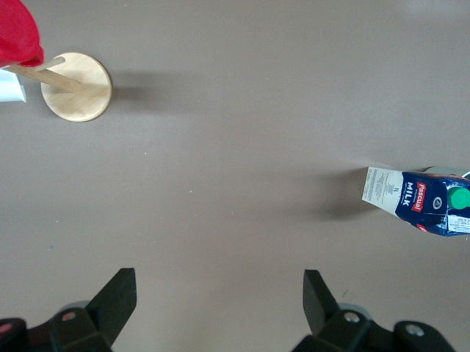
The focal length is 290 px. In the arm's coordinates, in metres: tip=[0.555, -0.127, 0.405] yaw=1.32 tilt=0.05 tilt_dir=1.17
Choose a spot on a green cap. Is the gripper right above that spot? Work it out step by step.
Green cap: at (459, 194)
Where the gripper would land: (222, 190)
Offset right in the picture: about 0.327 m
Offset up in the picture: about 0.014 m
Picture right, in the arm's axes = (cos(yaw), sin(yaw)) = (cos(1.32), sin(1.32)) = (0.248, 0.969)
Picture up, in the arm's axes = (-sin(yaw), cos(yaw)) = (-0.969, 0.248)
Move = offset right * picture right + offset up * picture up = 0.327 * (0.248, 0.969) + 0.014 * (-0.969, 0.248) = (0.068, 0.320) m
Goal = tip + move = (0.555, -0.127) + (0.068, 0.320) = (0.623, 0.193) m
Distance to move = sqrt(0.068^2 + 0.320^2) = 0.327 m
Lined up (within 0.02 m)? 0.327 >= 0.02, so no
